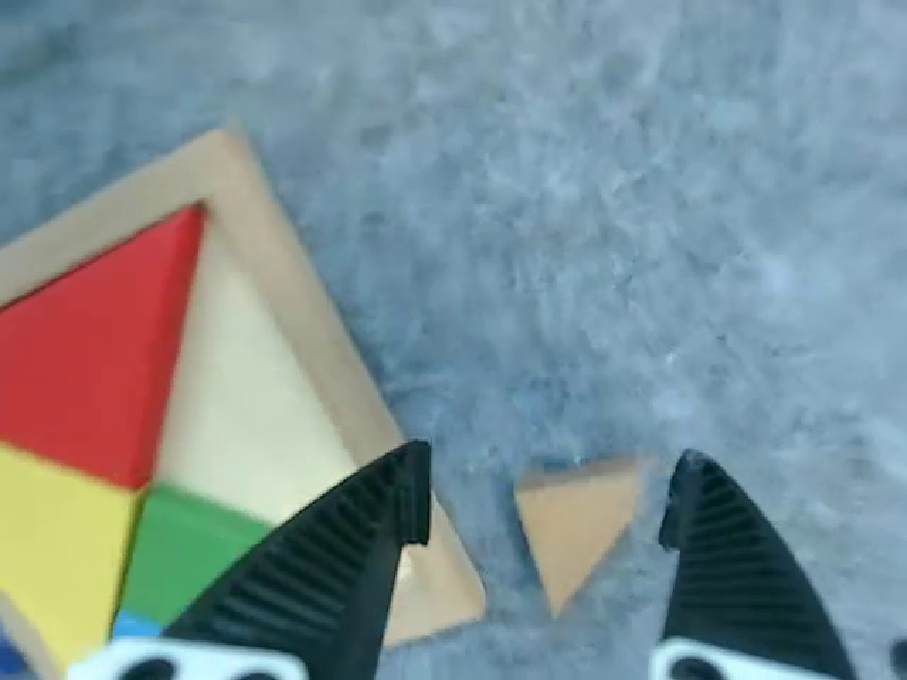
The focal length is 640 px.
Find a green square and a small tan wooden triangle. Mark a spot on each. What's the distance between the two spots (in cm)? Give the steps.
Green square: at (200, 544), depth ≈ 15.5 cm
Small tan wooden triangle: at (574, 529), depth ≈ 14.8 cm
Difference in the image plane ≈ 8.9 cm
Depth difference = 15.5 - 14.8 = 0.7 cm
Straight-line distance = sqrt(difference in the image plane^2 + depth difference^2) = sqrt(8.9^2 + 0.7^2) = 8.9 cm
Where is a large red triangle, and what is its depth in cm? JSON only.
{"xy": [85, 356], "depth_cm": 14.3}
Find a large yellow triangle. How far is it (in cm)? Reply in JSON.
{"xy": [50, 568], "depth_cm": 16.3}
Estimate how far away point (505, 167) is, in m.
0.129
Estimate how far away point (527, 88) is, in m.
0.124
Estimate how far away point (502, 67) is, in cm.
12.4
